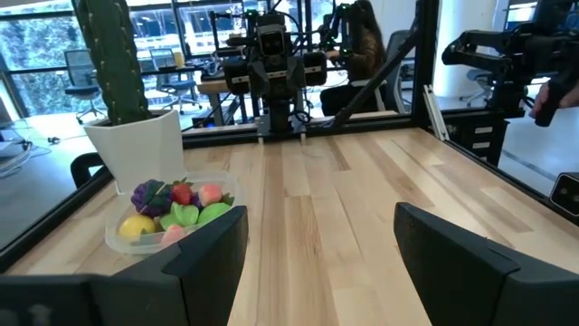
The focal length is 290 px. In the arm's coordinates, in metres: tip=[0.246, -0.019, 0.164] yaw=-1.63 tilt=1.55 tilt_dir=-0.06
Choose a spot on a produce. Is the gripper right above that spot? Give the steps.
Produce: pixel (174, 211)
Where the gripper would land: below the picture
Gap right in the picture: about -0.173 m
Gap up in the picture: about 0.235 m
Picture right, in the arm's axes = (cos(yaw), sin(yaw)) = (cos(-1.63), sin(-1.63)) = (-0.059, -0.998)
Picture up, in the arm's axes = (-sin(yaw), cos(yaw)) = (0.998, -0.059)
Move = gap right * picture right + gap up * picture up = -0.173 * (-0.059, -0.998) + 0.235 * (0.998, -0.059) = (0.245, 0.159) m
Goal = tip + move = (0.246, -0.019) + (0.245, 0.159) = (0.491, 0.140) m
Length of the move = sqrt(0.245^2 + 0.159^2) = 0.292 m
Lined up (within 0.02 m)? 0.292 >= 0.02, so no
